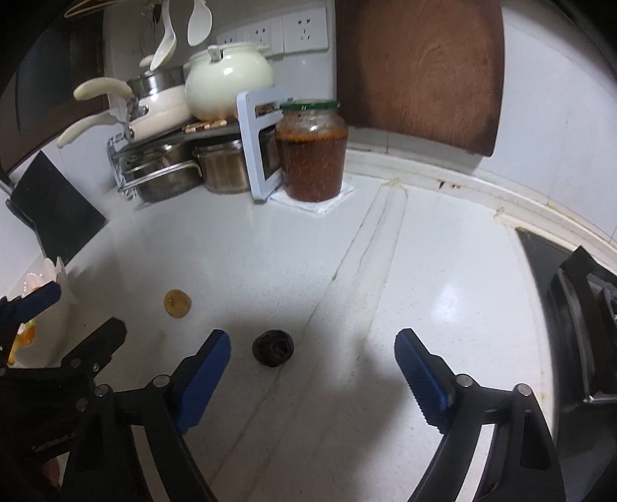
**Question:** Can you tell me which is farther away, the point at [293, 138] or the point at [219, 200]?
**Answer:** point at [219, 200]

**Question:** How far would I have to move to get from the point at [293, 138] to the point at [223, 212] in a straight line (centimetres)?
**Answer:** 15.4

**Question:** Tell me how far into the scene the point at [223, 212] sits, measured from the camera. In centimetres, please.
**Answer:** 34.1

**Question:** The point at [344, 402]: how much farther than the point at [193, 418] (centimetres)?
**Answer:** 8.1

